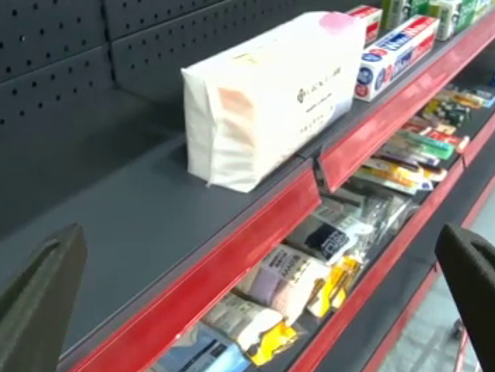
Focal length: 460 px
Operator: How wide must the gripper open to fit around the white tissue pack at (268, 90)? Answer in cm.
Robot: 10 centimeters.
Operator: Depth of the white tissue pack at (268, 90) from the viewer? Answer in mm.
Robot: 366 millimeters.
